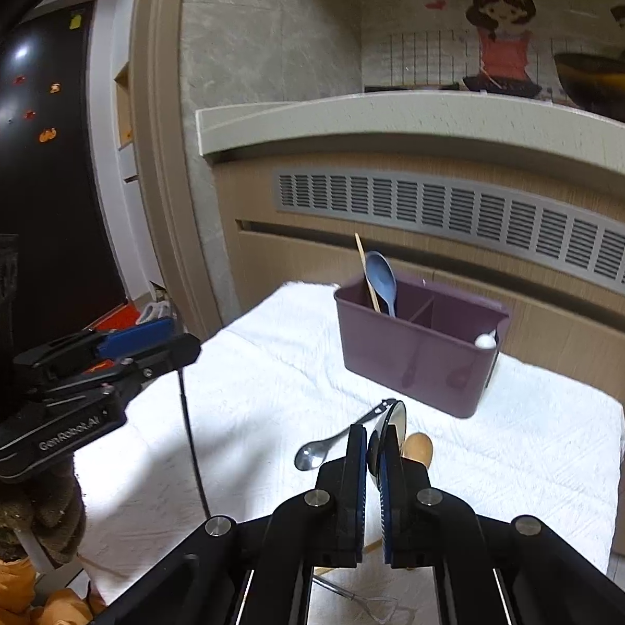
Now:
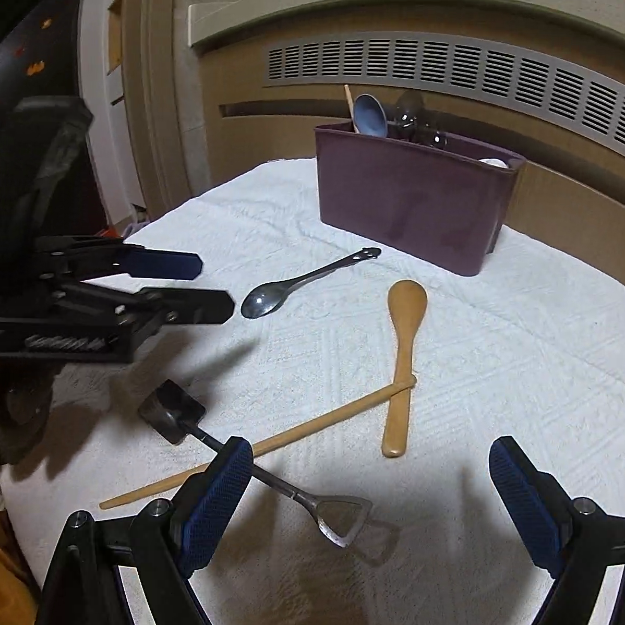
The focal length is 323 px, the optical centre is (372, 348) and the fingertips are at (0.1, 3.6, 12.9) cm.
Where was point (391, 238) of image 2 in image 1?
[404, 385]
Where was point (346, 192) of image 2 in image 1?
[364, 349]
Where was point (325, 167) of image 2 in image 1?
[346, 331]
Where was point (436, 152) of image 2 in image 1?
[436, 335]
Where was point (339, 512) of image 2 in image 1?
[378, 604]
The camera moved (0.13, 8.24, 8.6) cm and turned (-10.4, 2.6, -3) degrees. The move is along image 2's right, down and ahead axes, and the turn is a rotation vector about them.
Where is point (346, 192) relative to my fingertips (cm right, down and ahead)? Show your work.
In image 1: (364, 349)
Lens distortion: too large to triangulate
Depth: about 27.3 cm
Right of the camera: about -2.4 cm
Down from the camera: about -14.4 cm
Offset = (right, down, depth) - fingertips = (-2.4, -14.4, 27.3) - (0.1, 3.6, 12.9) = (-2.5, -18.0, 14.4) cm
If I closed now, would that point be between the fingertips? no
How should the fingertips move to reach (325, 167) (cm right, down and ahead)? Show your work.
In image 1: (346, 331)
Lens distortion: too large to triangulate
Depth: about 26.6 cm
Right of the camera: about -4.4 cm
Down from the camera: about -17.0 cm
Offset = (right, down, depth) - fingertips = (-4.4, -17.0, 26.6) - (0.1, 3.6, 12.9) = (-4.5, -20.6, 13.7) cm
If I closed now, would that point be between the fingertips? no
